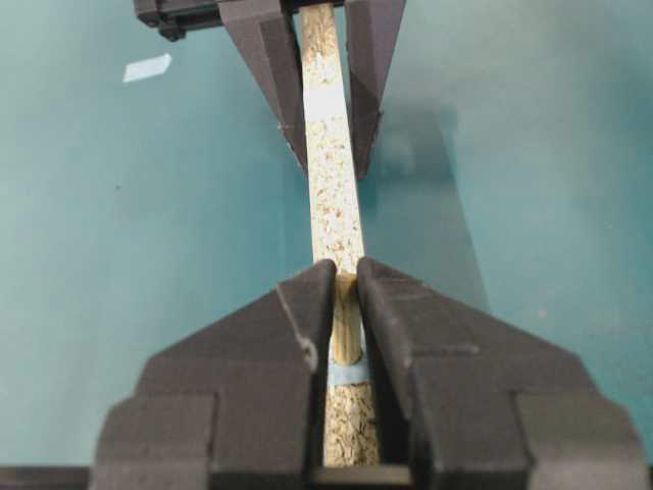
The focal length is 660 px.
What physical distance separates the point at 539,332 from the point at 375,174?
10.3 centimetres

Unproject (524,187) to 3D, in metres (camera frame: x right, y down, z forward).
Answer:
(0.082, -0.027, 0.268)

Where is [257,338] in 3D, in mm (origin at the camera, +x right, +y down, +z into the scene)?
(-10, 13, 100)

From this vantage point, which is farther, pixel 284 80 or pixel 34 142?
pixel 34 142

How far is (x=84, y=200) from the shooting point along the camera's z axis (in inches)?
12.05

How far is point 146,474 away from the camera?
7.9 cm

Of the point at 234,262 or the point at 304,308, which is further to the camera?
the point at 234,262

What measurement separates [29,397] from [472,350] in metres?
0.20

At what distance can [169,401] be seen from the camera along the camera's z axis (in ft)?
0.26

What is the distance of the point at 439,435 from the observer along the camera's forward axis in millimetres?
82

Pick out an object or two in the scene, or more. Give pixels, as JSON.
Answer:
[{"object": "rod", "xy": [345, 315]}]

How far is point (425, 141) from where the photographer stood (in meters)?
0.30

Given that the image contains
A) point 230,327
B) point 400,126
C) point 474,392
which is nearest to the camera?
point 474,392

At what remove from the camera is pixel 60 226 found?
11.71 inches

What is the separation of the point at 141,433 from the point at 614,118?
0.888ft

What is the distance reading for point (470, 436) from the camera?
7.7cm

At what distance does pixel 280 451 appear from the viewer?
0.08 m

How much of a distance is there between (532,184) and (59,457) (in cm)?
20.3
